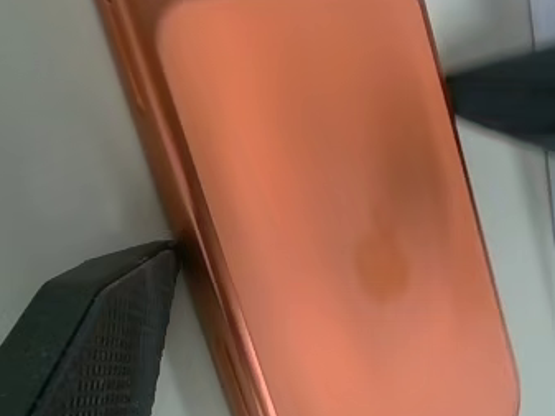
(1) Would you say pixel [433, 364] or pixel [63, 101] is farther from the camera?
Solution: pixel [433, 364]
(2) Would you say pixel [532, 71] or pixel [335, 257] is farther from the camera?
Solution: pixel [532, 71]
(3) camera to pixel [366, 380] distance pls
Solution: 109 millimeters
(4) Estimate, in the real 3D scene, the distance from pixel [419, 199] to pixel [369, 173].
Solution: 15 millimeters
